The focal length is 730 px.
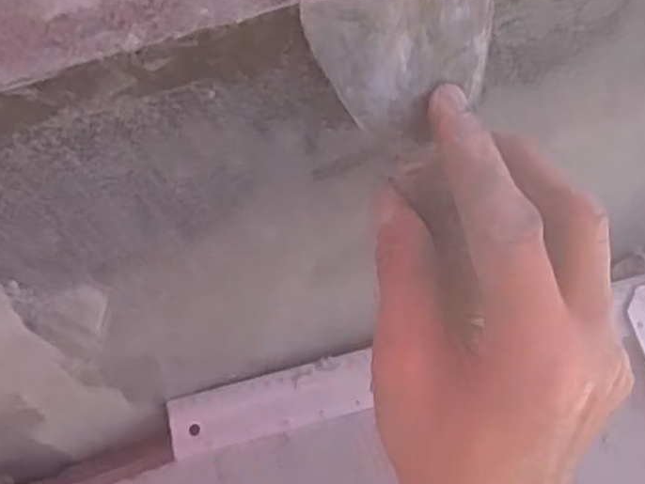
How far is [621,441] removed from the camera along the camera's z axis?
1.594ft

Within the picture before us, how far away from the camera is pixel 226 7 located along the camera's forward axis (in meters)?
0.230

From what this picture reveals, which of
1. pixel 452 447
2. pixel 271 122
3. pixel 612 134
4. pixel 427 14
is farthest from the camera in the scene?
pixel 612 134

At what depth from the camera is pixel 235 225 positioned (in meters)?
0.336

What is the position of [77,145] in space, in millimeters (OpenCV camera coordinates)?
(-82, -33, 251)

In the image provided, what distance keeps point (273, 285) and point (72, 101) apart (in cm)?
18.8

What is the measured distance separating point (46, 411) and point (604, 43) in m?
0.365

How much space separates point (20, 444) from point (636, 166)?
0.415 meters

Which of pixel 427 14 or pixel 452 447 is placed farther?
pixel 452 447

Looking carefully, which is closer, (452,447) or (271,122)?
(452,447)

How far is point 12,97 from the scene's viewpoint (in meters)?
0.226

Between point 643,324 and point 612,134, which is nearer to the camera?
point 612,134

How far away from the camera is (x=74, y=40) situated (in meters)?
0.227

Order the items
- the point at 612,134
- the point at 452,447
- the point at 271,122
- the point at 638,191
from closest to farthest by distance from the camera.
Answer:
the point at 452,447, the point at 271,122, the point at 612,134, the point at 638,191

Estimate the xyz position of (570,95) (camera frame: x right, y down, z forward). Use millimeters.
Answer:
(113, -67, 327)

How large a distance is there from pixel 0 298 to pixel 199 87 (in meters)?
0.146

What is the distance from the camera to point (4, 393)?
406 millimetres

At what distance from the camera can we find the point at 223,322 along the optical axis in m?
0.420

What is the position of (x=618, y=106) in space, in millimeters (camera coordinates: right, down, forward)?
(146, -67, 351)

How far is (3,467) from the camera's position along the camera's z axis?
0.493 m

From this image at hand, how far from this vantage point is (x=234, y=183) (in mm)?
307

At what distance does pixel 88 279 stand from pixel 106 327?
0.048 metres

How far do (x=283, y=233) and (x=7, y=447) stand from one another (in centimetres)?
25.1
